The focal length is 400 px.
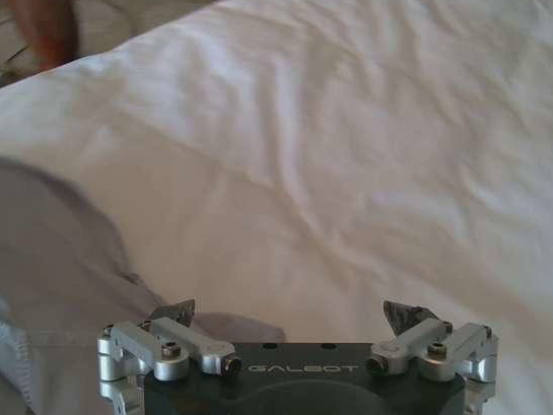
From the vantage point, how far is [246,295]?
0.313 metres

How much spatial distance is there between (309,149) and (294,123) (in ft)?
0.151

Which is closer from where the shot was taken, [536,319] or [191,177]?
[536,319]

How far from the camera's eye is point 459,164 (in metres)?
0.445

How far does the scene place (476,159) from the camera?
45.3 centimetres

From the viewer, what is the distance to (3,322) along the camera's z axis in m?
0.212

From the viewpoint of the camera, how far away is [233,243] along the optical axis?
1.143 ft

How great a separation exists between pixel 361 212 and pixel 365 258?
0.054 meters

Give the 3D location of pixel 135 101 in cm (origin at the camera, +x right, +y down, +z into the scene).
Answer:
(-16.7, -12.5, 47.0)

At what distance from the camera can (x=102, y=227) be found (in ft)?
1.093

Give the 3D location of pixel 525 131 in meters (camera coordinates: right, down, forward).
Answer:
(0.308, -0.094, 0.496)

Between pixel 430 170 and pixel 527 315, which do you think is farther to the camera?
pixel 430 170

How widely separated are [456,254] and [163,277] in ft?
0.864

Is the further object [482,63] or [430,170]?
[482,63]

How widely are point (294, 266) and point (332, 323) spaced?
0.192 ft

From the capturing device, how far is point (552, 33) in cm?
73.2

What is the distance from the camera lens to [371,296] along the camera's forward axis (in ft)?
1.068
